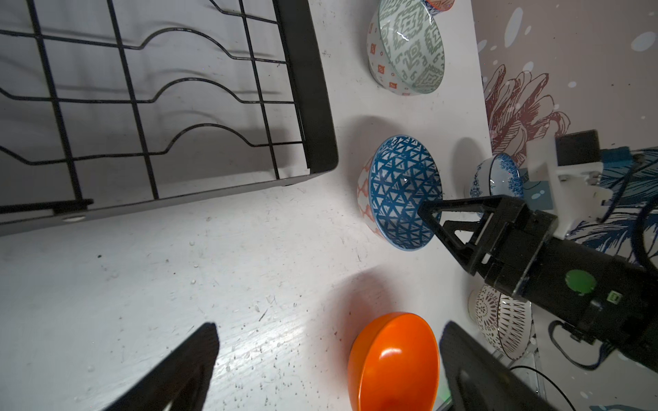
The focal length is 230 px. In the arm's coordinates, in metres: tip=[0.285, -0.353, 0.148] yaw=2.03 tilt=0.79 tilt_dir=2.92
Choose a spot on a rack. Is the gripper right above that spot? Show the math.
Rack: pixel (307, 53)
Spot straight below the gripper: (243, 278)
Error right in the picture ~ 0.028 m
Error up in the picture ~ 0.174 m
Picture right, in the arm's axes = (cos(yaw), sin(yaw)) = (cos(2.03), sin(2.03)) = (-0.443, 0.896)
Picture up, in the arm's axes = (-sin(yaw), cos(yaw)) = (-0.896, -0.443)
Move = error right * picture right + error up * picture up = 0.028 * (-0.443, 0.896) + 0.174 * (-0.896, -0.443) = (-0.168, -0.052) m
New position = tip + move = (0.285, -0.353) + (-0.168, -0.052) = (0.117, -0.405) m
Length of the move = sqrt((-0.168)**2 + (-0.052)**2) = 0.176 m
Lined up (within 0.02 m)? 0.176 >= 0.02, so no
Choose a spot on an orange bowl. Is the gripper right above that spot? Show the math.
Orange bowl: pixel (394, 354)
Spot straight below the gripper: (243, 278)
Error right in the picture ~ 0.168 m
Error up in the picture ~ -0.095 m
Picture right, in the arm's axes = (cos(yaw), sin(yaw)) = (cos(2.03), sin(2.03)) = (-0.443, 0.896)
Picture up, in the arm's axes = (-sin(yaw), cos(yaw)) = (-0.896, -0.443)
Move = error right * picture right + error up * picture up = 0.168 * (-0.443, 0.896) + (-0.095) * (-0.896, -0.443) = (0.011, 0.193) m
New position = tip + move = (0.285, -0.353) + (0.011, 0.193) = (0.296, -0.160) m
Length of the move = sqrt(0.011**2 + 0.193**2) = 0.193 m
Lined up (within 0.02 m)? 0.193 >= 0.02, so no
